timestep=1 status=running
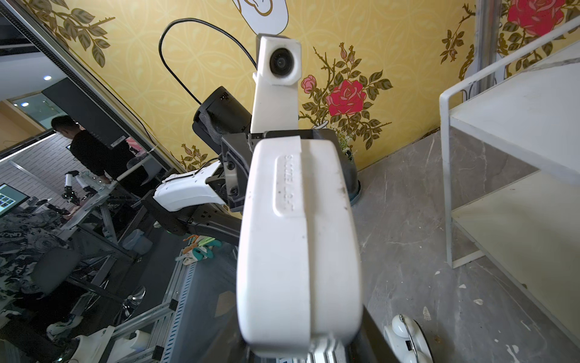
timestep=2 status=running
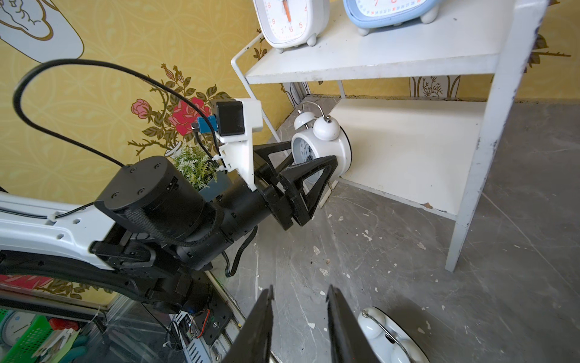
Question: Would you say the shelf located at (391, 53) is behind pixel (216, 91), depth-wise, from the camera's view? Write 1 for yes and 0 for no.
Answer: 0

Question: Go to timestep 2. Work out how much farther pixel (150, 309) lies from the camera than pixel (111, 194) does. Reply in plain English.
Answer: Pixel (150, 309) sits 373 mm further back.

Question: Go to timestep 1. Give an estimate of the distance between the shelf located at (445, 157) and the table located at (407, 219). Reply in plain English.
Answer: The distance is about 314 mm.

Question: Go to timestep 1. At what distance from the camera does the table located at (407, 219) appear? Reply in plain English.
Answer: It's about 528 mm away.

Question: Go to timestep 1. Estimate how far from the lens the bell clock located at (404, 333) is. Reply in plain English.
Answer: The bell clock located at (404, 333) sits about 307 mm away.

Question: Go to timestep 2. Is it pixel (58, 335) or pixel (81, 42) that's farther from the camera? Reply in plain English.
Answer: Pixel (58, 335) sits farther back.

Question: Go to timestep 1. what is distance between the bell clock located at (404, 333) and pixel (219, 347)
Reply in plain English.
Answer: It comes to 348 mm.

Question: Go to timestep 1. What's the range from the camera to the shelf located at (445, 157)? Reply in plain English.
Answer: The depth is 256 mm.

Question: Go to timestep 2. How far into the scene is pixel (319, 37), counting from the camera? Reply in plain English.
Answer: Pixel (319, 37) sits about 279 mm away.

